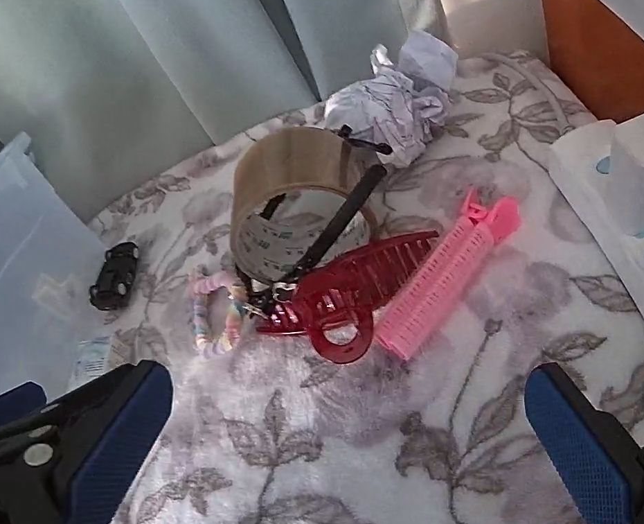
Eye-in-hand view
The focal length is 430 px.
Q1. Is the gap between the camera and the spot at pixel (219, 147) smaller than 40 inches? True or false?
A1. true

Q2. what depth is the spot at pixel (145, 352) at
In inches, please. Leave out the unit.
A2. 12.0

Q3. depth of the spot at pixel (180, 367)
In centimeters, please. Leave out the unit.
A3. 28.0

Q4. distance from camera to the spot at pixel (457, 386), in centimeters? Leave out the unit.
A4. 19.4

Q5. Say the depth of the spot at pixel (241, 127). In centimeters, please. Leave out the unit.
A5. 39.4

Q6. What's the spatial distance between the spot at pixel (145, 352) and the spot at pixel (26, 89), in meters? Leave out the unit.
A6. 0.278

